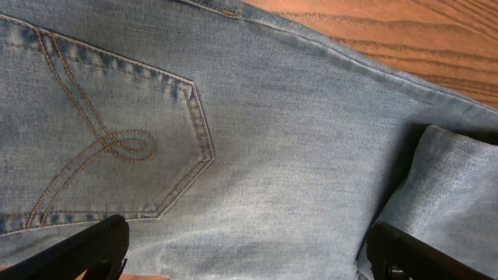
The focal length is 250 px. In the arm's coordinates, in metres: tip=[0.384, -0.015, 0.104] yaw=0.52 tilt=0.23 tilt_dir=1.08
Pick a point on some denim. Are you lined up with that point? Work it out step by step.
Denim: pixel (198, 120)
Where the gripper would land: (221, 136)
Error right in the picture: about -0.018 m
Error up in the picture: about 0.014 m
Picture right, in the arm's axes = (cos(yaw), sin(yaw)) = (cos(0.52), sin(0.52)) = (0.868, 0.497)
Picture up, in the arm's axes = (-sin(yaw), cos(yaw)) = (-0.497, 0.868)
Move = error right * picture right + error up * picture up = -0.018 * (0.868, 0.497) + 0.014 * (-0.497, 0.868) = (-0.023, 0.003) m
Target = tip + move = (0.384, -0.015) + (-0.023, 0.003) = (0.361, -0.012) m
Length of the move = sqrt((-0.023)^2 + 0.003^2) = 0.023 m
Lined up (within 0.02 m)? 0.023 >= 0.02, so no
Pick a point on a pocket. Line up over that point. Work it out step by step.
Pocket: pixel (106, 146)
Where the gripper would land: (221, 136)
Error right in the picture: about -0.086 m
Error up in the picture: about -0.003 m
Picture right, in the arm's axes = (cos(yaw), sin(yaw)) = (cos(0.52), sin(0.52)) = (0.868, 0.497)
Picture up, in the arm's axes = (-sin(yaw), cos(yaw)) = (-0.497, 0.868)
Move = error right * picture right + error up * picture up = -0.086 * (0.868, 0.497) + (-0.003) * (-0.497, 0.868) = (-0.073, -0.045) m
Target = tip + move = (0.384, -0.015) + (-0.073, -0.045) = (0.311, -0.060) m
Length of the move = sqrt((-0.073)^2 + (-0.045)^2) = 0.086 m
Lined up before the move (within 0.02 m)? 0.086 >= 0.02, so no
